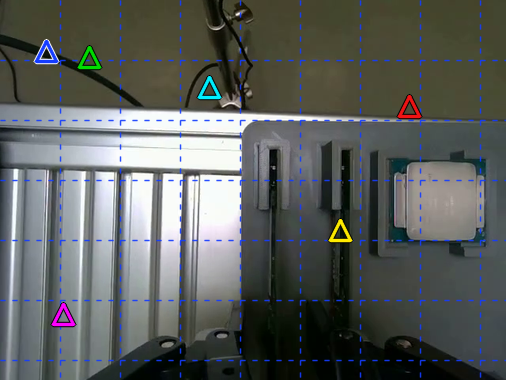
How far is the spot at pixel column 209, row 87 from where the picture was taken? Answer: Approximately 1.039 m
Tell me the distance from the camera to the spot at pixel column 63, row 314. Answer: Approximately 0.183 m
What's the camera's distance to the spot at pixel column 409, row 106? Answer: Approximately 1.058 m
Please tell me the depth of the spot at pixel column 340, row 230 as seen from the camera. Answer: Approximately 0.163 m
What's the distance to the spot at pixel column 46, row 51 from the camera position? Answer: Approximately 0.286 m
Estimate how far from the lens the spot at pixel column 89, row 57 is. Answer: Approximately 1.042 m
